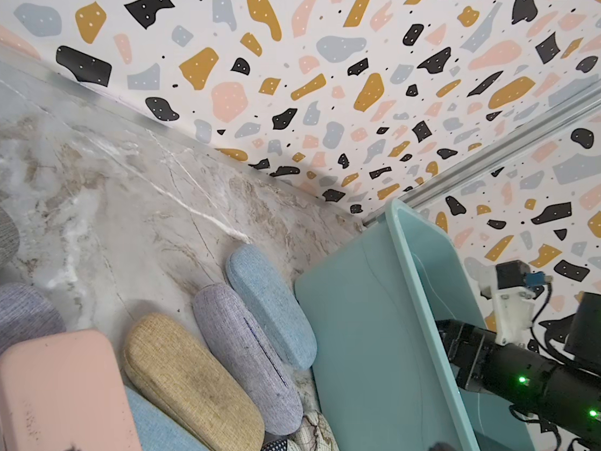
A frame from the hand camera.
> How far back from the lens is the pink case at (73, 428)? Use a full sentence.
The estimated depth of the pink case at (73, 428) from the camera is 18.5 cm.
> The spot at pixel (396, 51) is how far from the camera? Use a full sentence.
Along the camera's viewing axis, the spot at pixel (396, 51) is 50.4 cm out.
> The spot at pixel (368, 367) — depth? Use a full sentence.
Relative to the camera, the spot at pixel (368, 367) sits at a depth of 41.2 cm.
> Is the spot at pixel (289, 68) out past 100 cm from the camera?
no
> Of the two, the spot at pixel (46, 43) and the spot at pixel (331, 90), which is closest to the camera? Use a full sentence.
Between the spot at pixel (331, 90) and the spot at pixel (46, 43), the nearer to the camera turns out to be the spot at pixel (46, 43).
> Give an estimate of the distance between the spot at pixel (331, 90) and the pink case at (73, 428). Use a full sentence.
The distance separating the spot at pixel (331, 90) and the pink case at (73, 428) is roughly 47.4 cm.
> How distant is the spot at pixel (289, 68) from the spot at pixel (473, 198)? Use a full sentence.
The vector from the spot at pixel (473, 198) to the spot at pixel (289, 68) has a length of 48.7 cm.
